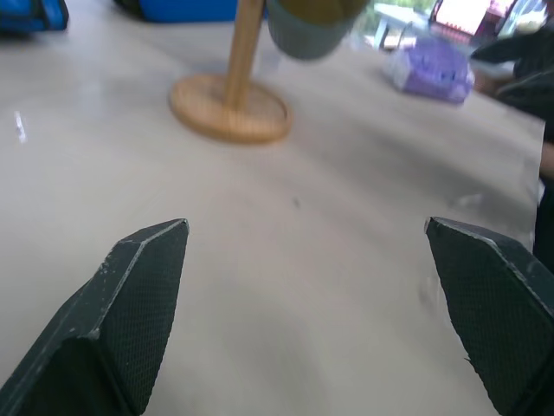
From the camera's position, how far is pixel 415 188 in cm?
31.1

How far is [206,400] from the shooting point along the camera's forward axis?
11.4cm

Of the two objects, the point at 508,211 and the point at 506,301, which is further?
the point at 508,211

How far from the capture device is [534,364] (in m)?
0.060

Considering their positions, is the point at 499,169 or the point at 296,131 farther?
the point at 499,169

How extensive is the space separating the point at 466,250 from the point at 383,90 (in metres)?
0.491

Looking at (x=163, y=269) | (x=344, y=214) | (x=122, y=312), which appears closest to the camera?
(x=122, y=312)

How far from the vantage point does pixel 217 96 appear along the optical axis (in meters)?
0.324

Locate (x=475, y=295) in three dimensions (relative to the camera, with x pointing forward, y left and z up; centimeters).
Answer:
(7.7, -4.5, -2.0)

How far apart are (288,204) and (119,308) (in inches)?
7.42

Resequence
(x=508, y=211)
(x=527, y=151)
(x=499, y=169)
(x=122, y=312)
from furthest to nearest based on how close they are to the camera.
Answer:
(x=527, y=151) > (x=499, y=169) > (x=508, y=211) > (x=122, y=312)

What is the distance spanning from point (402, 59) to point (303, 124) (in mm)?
295

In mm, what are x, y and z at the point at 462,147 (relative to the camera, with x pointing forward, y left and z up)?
(423, -232, 77)

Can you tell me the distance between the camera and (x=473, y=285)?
78mm

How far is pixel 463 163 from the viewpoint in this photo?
38.5 cm

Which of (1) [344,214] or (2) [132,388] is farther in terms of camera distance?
(1) [344,214]

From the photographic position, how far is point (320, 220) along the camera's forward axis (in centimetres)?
24.0

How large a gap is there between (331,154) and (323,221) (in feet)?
0.328

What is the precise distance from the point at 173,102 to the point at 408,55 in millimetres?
401

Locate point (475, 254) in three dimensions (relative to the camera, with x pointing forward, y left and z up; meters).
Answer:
(0.076, -0.045, -0.010)

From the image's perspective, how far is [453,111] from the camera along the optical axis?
0.530m

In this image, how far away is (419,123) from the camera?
17.70 inches

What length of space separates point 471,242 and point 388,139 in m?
0.323
